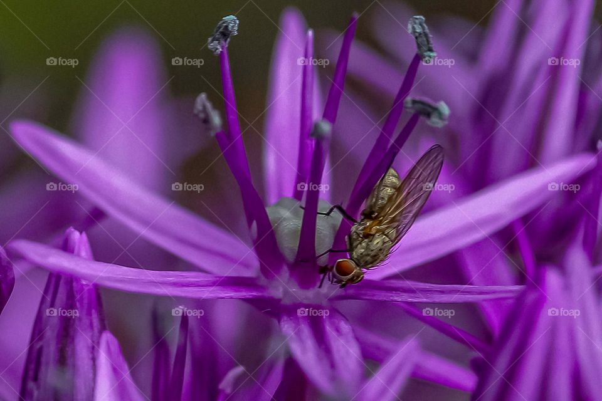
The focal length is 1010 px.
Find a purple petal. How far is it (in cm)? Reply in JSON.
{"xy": [140, 276], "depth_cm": 3.8}
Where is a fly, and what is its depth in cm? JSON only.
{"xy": [386, 217], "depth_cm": 3.9}
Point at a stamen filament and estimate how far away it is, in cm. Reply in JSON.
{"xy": [306, 119], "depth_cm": 4.1}
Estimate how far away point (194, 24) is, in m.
0.042
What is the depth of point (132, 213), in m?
0.040
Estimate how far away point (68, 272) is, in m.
0.037
